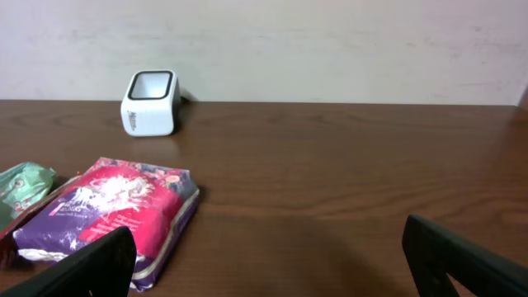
Gripper needs to go left or right to reach the teal packet? Answer in JSON.
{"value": "left"}
fingertips to the teal packet, forward component along the gripper's pointing direction only? (in mm) Answer in JSON.
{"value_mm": 192}
